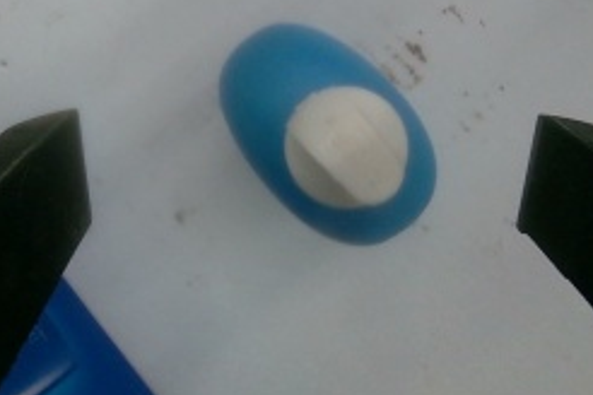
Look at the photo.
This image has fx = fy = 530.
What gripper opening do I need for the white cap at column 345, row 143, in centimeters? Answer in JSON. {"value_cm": 3.1}
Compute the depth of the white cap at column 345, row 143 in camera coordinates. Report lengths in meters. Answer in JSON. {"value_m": 0.130}
